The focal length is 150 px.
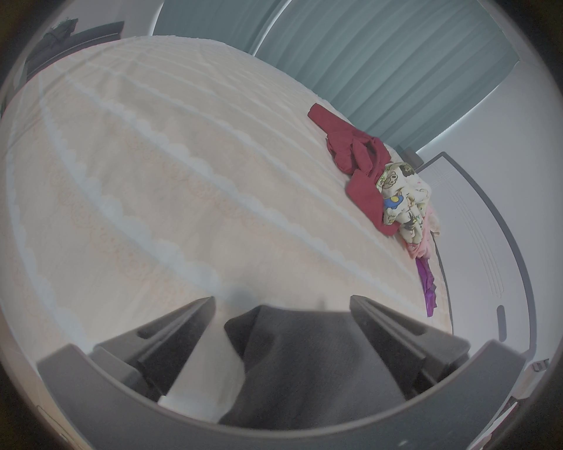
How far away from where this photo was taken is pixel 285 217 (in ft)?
0.495

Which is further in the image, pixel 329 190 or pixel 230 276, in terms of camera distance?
pixel 329 190

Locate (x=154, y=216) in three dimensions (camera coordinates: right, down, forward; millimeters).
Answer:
(-88, -6, 88)

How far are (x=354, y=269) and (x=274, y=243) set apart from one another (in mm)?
111

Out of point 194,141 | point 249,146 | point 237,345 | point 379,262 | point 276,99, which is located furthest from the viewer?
point 276,99

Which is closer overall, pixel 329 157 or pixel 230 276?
pixel 230 276

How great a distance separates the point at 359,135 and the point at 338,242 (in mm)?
310

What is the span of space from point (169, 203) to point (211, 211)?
0.108ft

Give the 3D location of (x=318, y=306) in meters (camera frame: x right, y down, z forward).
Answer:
(0.034, 0.073, 0.124)

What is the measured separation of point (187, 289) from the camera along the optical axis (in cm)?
8.1

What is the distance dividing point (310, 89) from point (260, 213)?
1523mm

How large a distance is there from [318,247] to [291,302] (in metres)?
0.065

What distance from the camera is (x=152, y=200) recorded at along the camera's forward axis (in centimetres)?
9.1

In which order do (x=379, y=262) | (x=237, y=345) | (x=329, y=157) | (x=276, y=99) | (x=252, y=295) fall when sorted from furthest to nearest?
(x=276, y=99), (x=329, y=157), (x=379, y=262), (x=252, y=295), (x=237, y=345)

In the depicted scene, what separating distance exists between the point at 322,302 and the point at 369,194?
196 mm

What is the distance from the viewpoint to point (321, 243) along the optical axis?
16.1 centimetres

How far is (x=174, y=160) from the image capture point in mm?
113

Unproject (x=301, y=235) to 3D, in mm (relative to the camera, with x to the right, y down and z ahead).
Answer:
(21, 11, 151)

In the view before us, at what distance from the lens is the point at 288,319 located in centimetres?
10.5

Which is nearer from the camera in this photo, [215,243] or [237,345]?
[237,345]

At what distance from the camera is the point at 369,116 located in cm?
107.6

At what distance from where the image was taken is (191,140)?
13.1 cm

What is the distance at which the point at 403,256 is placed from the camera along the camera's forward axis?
293mm
